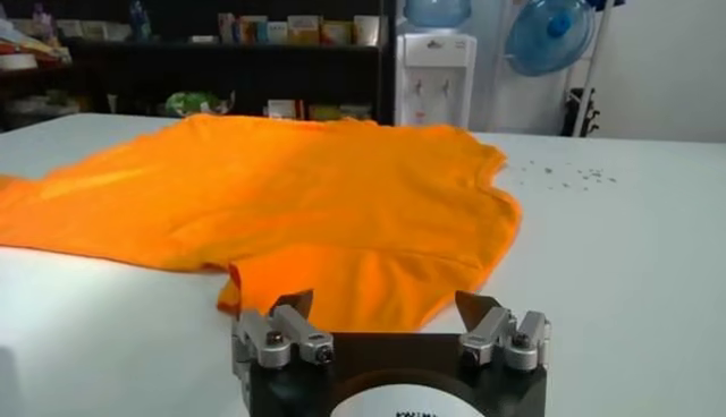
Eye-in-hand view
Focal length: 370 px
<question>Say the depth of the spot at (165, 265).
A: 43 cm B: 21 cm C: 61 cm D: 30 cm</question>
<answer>D</answer>
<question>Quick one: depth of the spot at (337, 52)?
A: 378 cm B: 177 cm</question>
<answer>B</answer>
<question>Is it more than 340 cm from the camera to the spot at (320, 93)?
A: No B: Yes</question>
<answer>A</answer>
